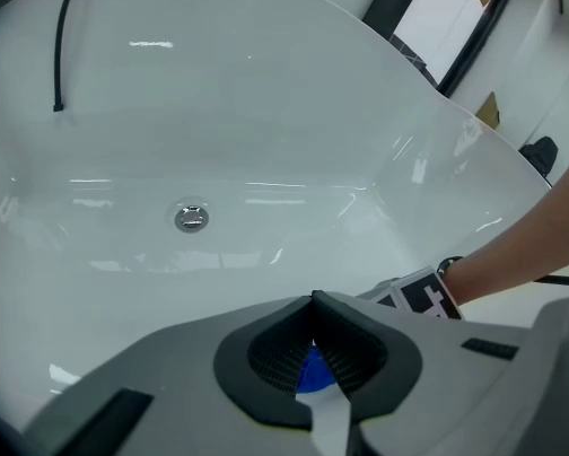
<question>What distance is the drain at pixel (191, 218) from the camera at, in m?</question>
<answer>0.310 m</answer>
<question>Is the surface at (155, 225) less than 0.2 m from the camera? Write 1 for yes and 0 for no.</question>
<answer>0</answer>
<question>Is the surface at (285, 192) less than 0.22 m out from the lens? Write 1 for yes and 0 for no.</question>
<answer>0</answer>
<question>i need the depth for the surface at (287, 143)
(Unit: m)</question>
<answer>0.361 m</answer>
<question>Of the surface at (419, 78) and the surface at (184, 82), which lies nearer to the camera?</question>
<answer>The surface at (184, 82)</answer>
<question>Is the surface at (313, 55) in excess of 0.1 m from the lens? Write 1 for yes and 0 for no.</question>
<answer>1</answer>
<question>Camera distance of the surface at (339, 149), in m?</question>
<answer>0.403 m</answer>
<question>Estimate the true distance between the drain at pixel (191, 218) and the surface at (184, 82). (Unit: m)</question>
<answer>0.246 m</answer>
